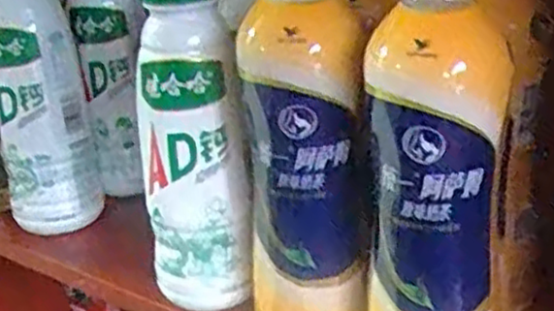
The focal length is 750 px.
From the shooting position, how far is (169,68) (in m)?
0.386

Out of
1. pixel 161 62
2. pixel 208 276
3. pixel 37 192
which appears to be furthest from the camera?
pixel 37 192

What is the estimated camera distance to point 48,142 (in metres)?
0.513

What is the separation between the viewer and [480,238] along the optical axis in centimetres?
33.2

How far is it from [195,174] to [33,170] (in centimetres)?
15.3

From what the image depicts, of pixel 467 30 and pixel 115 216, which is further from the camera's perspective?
pixel 115 216

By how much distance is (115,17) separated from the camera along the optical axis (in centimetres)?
54.7

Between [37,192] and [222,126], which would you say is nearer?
[222,126]

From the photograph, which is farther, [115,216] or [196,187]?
[115,216]

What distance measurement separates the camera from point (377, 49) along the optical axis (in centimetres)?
31.5

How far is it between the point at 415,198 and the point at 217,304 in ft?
0.547

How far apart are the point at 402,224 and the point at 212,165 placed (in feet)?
0.393

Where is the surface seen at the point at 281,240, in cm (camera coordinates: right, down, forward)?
(0.2, 4.3, 38.1)

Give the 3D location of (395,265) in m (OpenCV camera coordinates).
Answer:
(0.054, 0.050, 0.341)

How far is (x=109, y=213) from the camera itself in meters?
0.556

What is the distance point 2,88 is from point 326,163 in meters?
0.243

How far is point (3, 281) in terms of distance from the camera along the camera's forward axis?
728mm

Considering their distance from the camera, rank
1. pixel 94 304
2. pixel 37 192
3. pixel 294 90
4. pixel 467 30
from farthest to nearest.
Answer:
pixel 94 304 → pixel 37 192 → pixel 294 90 → pixel 467 30

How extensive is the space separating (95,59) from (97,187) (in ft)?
0.302

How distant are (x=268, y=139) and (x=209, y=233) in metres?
0.080

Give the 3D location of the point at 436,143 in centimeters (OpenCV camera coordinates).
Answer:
(6.6, -0.5, 31.0)

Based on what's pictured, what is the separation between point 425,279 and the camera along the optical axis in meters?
0.336

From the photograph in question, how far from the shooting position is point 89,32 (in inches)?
20.71
